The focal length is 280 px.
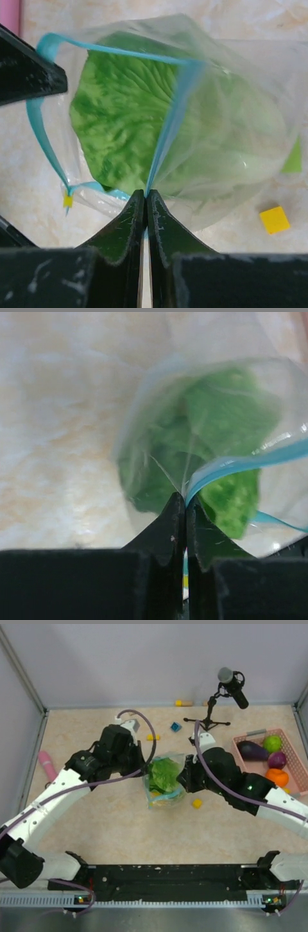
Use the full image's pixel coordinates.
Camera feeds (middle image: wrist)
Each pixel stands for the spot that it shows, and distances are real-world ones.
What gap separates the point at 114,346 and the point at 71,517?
208 millimetres

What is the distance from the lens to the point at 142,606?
0.104 feet

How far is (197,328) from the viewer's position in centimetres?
35.7

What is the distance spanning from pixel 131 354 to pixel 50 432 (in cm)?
13.2

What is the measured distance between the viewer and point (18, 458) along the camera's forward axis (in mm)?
316

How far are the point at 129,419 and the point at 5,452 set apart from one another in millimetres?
139

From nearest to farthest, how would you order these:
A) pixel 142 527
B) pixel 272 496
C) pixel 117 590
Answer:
pixel 117 590, pixel 142 527, pixel 272 496

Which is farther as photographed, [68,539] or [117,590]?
[68,539]

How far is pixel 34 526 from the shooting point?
332 mm

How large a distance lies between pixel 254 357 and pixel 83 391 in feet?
0.810

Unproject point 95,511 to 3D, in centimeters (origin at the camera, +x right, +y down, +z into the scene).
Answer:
(-7.0, 5.6, 35.1)

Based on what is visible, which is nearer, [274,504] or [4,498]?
[4,498]

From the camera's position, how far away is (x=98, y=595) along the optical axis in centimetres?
3.2

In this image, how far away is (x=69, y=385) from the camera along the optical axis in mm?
321

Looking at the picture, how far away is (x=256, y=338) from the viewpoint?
38.6 cm

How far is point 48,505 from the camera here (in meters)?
0.333

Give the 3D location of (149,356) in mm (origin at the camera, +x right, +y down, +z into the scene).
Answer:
(-4, -135, 343)
